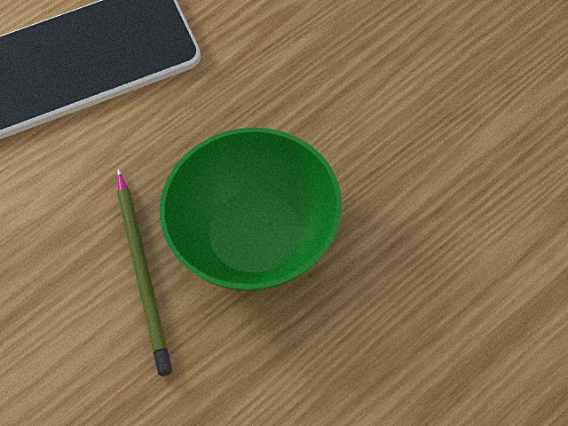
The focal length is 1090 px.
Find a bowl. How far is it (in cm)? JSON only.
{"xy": [250, 209], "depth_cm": 65.9}
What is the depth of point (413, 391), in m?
0.60
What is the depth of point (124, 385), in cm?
61.5
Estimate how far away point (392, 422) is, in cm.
59.7
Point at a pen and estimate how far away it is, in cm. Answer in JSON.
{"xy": [144, 279], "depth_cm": 63.6}
